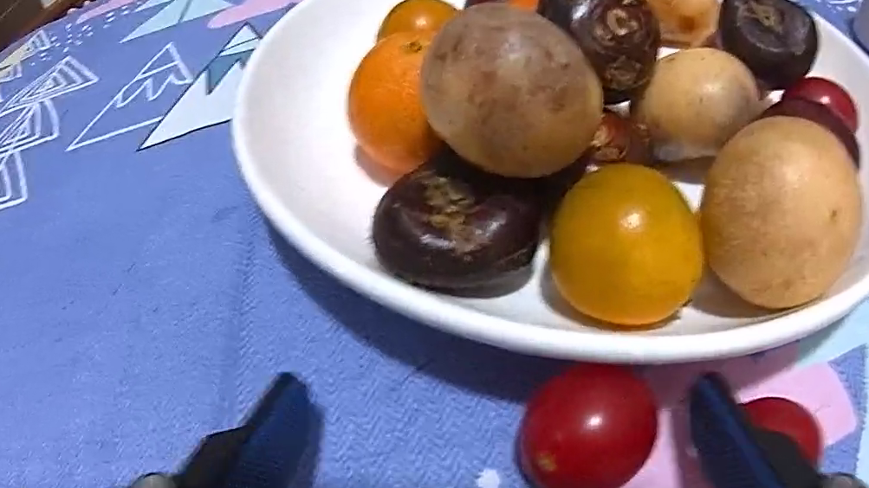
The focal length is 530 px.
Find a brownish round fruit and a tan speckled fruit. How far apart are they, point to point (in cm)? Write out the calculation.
Brownish round fruit: at (512, 93), depth ~ 10.8 cm
Tan speckled fruit: at (781, 195), depth ~ 10.1 cm
Difference in the image plane ~ 6.1 cm
Depth difference = 10.8 - 10.1 = 0.7 cm
Distance = sqrt(difference in the image plane**2 + depth difference**2) = sqrt(6.1**2 + 0.7**2) = 6.1 cm
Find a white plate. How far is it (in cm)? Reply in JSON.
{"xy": [295, 147], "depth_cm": 16.3}
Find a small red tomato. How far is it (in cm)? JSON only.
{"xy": [589, 428], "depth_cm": 9.8}
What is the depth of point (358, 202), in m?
0.160
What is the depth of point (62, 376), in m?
0.129
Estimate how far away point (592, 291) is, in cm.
11.4
